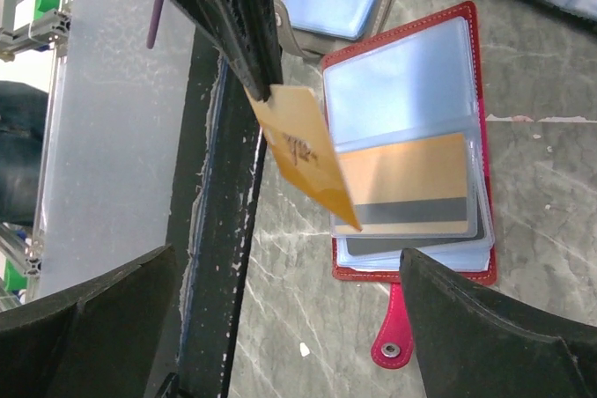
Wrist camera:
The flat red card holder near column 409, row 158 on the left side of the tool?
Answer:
no
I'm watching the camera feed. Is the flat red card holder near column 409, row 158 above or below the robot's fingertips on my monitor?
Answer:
above
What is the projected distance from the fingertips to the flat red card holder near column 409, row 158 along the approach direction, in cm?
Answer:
8.6 centimeters
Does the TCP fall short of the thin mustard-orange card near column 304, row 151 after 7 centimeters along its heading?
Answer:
no
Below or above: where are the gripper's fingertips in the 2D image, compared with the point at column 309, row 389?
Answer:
above
